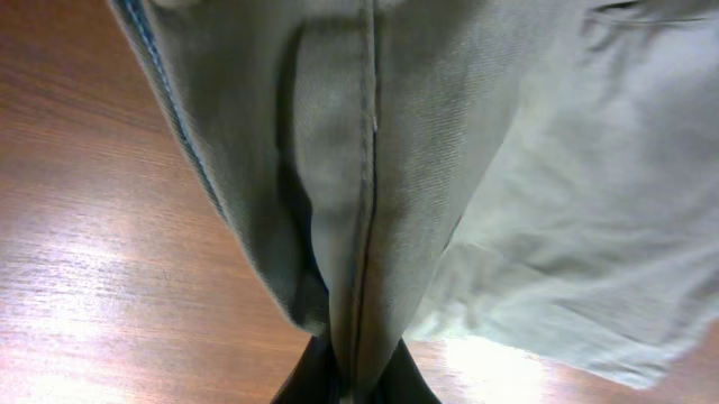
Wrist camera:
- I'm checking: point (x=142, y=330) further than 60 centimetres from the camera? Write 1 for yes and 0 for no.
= 0
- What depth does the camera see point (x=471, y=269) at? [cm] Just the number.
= 32.6
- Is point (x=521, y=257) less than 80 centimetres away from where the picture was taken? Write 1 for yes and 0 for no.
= 1
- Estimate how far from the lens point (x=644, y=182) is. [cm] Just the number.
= 30.9
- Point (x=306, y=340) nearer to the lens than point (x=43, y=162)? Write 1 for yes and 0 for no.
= 0
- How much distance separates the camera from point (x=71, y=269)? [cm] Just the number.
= 29.8
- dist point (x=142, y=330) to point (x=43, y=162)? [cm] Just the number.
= 16.0
